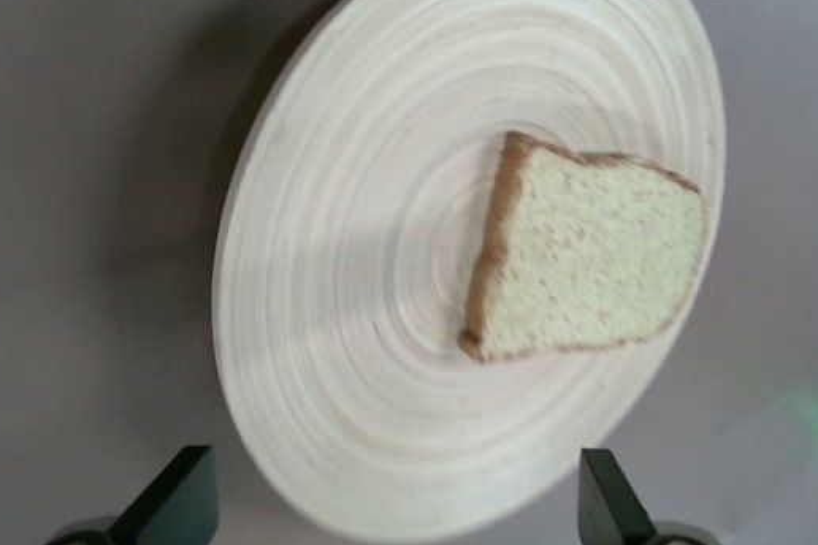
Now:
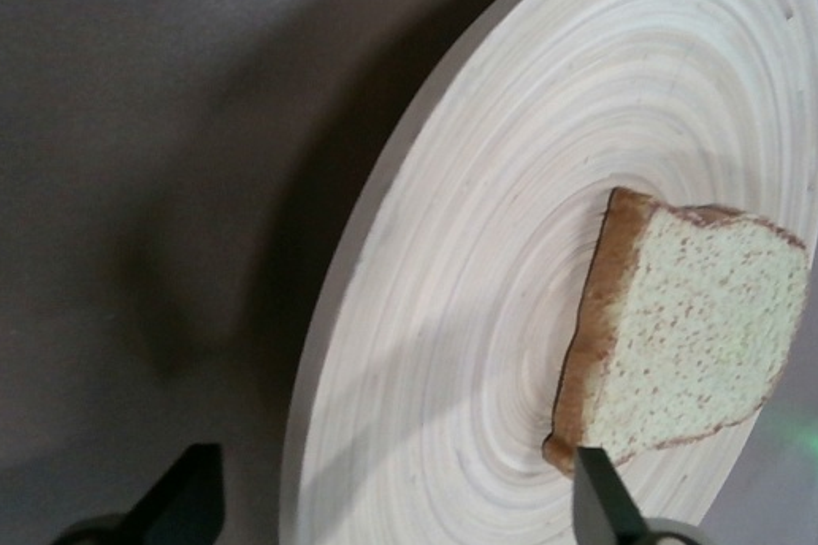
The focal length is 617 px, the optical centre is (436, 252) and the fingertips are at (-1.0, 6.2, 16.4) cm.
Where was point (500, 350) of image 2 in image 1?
[409, 251]
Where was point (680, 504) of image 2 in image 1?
[595, 409]
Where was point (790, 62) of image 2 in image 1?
[666, 33]
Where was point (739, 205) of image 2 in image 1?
[642, 154]
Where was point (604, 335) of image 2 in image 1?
[498, 245]
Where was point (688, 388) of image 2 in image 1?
[587, 302]
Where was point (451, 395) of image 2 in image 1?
[363, 279]
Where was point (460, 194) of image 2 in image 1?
[349, 120]
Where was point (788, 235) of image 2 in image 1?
[680, 179]
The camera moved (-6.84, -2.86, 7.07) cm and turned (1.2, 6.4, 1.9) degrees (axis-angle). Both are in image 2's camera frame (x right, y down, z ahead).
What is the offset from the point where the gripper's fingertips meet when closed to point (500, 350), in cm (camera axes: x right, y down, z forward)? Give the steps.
Same point in image 1: (409, 251)
Lens distortion: small
With the camera's turn undone = (409, 251) rotated by (-1.2, -6.4, -1.9) degrees = (340, 266)
Parallax in x = 340 - 500 = -160 px
Pixels from centre = 340 - 436 = -96 px
Depth = (focal length * move right - pixels from centre * move ahead) / parallax = (617 * (-6.84) - (-96) * 7.07) / (-160) = (-4220.28 - (-678.72)) / (-160) = -3541.56 / (-160) = 22.1 cm
Right of the camera = (x - centre x) * depth / focal length = (500 - 436) * 22.1 / 617 = 2.3 cm
Down from the camera = (y - centre y) * depth / focal length = (350 - 252) * 22.1 / 617 = 3.5 cm
Offset = (right, down, depth) - fingertips = (2.3, 3.5, 22.1) - (-1.0, 6.2, 16.4) = (3.3, -2.7, 5.7) cm
Is that point where the fingertips would close? no
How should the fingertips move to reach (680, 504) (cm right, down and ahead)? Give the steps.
Same point in image 1: (595, 409)
Lens distortion: small
With the camera's turn undone = (595, 409) rotated by (-1.2, -6.4, -1.9) degrees = (529, 415)
Parallax in x = 529 - 680 = -151 px
Pixels from centre = 529 - 436 = 93 px
Depth = (focal length * move right - pixels from centre * move ahead) / parallax = (617 * (-6.84) - 93 * 7.07) / (-151) = (-4220.28 - 657.51) / (-151) = -4877.79 / (-151) = 32.3 cm
Right of the camera: about 12.9 cm
Down from the camera: about 13.4 cm
Offset = (right, down, depth) - fingertips = (12.9, 13.4, 32.3) - (-1.0, 6.2, 16.4) = (13.9, 7.2, 15.9) cm
Is that point where the fingertips would close? no
